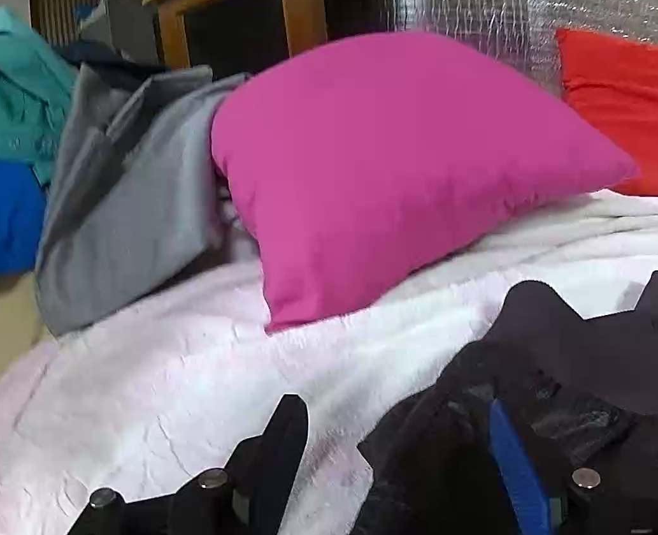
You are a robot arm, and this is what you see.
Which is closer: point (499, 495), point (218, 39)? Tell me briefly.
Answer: Point (499, 495) is nearer the lens.
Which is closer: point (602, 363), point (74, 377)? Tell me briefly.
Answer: Point (602, 363) is nearer the lens.
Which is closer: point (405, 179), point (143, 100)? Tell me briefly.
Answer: Point (405, 179) is nearer the lens.
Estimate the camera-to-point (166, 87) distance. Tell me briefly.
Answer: Estimated at 56.3 cm.
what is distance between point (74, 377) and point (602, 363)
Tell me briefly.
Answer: Roughly 50.4 cm.
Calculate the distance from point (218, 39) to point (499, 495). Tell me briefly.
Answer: Approximately 104.1 cm.
